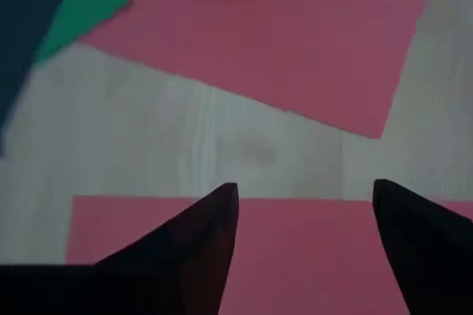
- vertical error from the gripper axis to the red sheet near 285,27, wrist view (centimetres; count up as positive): +4.6
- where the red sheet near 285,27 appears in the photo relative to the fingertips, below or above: above
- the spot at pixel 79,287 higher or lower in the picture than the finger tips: lower
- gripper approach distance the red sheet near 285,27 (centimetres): 15.6
